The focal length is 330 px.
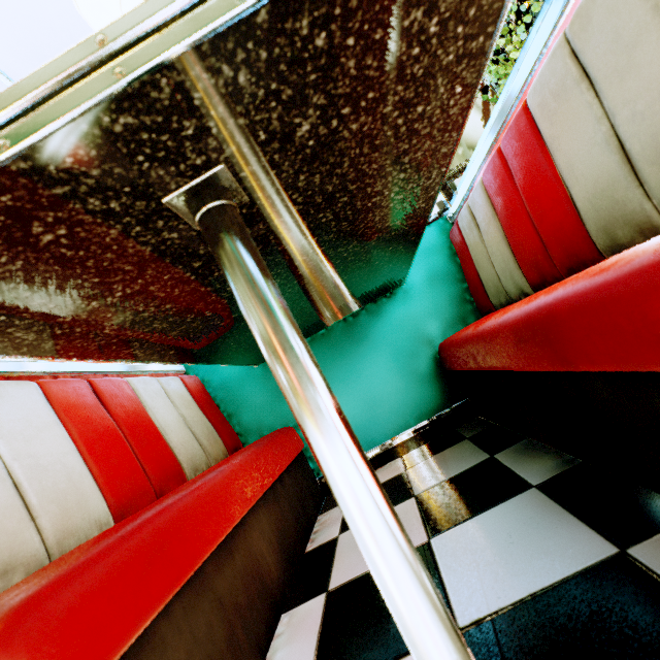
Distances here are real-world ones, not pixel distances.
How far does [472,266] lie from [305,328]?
0.95 metres

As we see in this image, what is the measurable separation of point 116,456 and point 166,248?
91cm

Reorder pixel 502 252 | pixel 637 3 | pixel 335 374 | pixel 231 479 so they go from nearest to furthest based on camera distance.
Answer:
pixel 637 3 < pixel 231 479 < pixel 502 252 < pixel 335 374

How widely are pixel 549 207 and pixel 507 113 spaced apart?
39cm

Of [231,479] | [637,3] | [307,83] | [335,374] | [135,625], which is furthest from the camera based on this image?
[335,374]

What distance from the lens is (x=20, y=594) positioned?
1.60 ft

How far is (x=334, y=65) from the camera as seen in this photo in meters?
0.41

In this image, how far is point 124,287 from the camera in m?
0.62

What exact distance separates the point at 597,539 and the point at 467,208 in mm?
1373

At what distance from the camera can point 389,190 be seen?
2.58 feet

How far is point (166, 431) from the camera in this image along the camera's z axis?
56.9 inches

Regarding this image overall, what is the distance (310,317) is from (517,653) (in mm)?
1241

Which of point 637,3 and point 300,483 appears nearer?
point 637,3

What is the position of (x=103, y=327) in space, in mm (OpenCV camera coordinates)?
(-488, -6, 711)

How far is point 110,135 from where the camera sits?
356 millimetres

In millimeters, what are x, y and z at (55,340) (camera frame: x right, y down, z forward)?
(-554, 22, 666)

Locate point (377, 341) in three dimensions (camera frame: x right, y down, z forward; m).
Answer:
(0.28, 0.07, 1.96)

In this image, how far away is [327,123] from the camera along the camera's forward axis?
495mm

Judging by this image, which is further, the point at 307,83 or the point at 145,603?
the point at 145,603

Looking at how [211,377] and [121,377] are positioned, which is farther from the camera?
[211,377]

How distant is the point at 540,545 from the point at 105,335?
1.07 m

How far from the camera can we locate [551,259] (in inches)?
43.9

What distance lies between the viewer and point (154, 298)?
0.71m
